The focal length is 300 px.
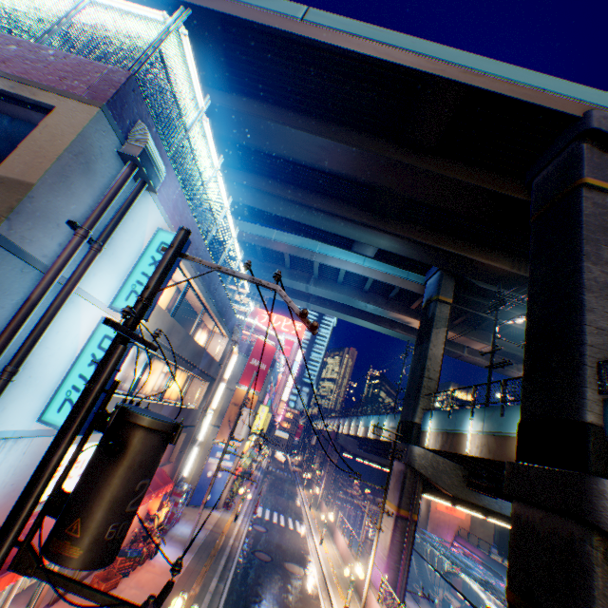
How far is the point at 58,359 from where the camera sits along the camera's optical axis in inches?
259

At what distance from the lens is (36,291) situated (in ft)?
17.2

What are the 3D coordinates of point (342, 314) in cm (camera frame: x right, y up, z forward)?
(524, -149, 4138)

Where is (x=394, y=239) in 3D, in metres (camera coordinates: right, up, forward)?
(7.70, 5.44, 25.81)

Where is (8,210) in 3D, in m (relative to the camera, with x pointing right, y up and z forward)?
(-4.59, 1.45, 4.71)

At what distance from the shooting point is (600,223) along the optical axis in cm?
1319

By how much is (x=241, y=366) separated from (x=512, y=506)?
20.0m

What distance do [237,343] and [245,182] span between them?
1399cm

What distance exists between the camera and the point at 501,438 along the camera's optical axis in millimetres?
14406

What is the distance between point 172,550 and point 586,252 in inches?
946

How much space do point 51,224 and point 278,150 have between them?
61.2 feet

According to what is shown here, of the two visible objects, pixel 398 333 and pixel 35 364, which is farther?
pixel 398 333

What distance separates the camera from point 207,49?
18.1 meters

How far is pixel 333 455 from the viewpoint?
50688 millimetres

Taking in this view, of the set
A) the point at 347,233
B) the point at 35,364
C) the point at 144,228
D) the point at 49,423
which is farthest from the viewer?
the point at 347,233

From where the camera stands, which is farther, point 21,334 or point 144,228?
point 144,228

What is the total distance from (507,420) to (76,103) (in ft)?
61.5

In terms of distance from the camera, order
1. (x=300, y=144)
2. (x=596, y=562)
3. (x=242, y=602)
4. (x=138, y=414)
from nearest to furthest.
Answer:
(x=138, y=414)
(x=596, y=562)
(x=242, y=602)
(x=300, y=144)

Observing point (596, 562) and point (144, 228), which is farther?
point (596, 562)

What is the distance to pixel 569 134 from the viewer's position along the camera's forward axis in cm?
1567

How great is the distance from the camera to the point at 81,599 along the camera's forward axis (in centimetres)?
1059

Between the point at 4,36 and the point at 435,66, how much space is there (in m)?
17.6

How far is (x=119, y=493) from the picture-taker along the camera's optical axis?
11.5ft
